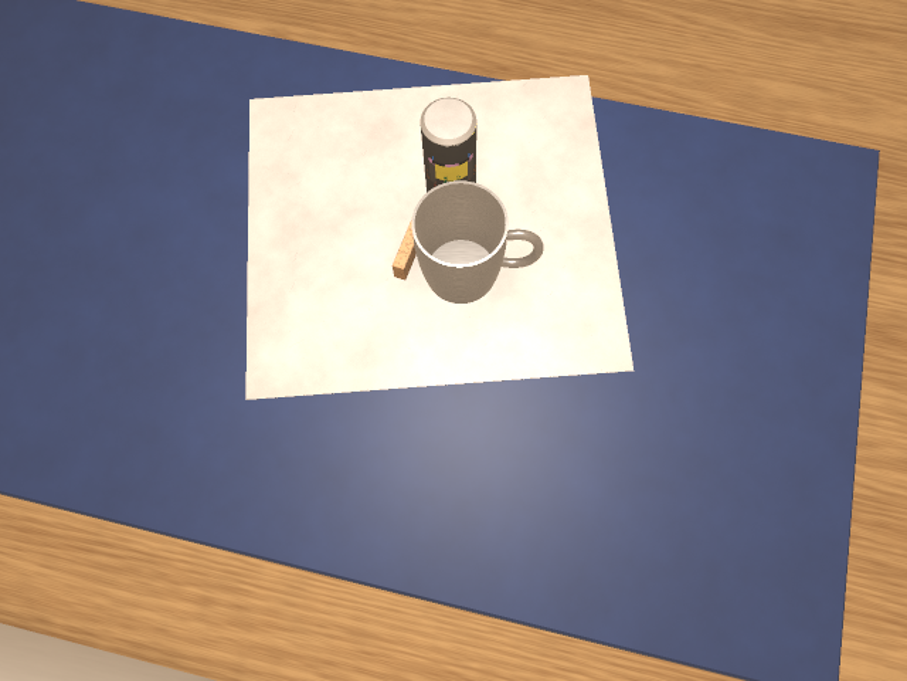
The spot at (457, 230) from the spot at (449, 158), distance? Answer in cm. around 9.4 centimetres
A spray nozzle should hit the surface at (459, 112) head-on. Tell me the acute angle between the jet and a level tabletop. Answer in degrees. around 89 degrees
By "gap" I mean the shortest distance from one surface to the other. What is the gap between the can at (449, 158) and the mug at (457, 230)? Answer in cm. around 2.3 centimetres
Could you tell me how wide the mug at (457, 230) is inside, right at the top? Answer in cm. around 8.5 centimetres
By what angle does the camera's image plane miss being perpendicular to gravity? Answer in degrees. around 20 degrees
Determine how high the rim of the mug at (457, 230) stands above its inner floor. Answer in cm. around 10.2 centimetres
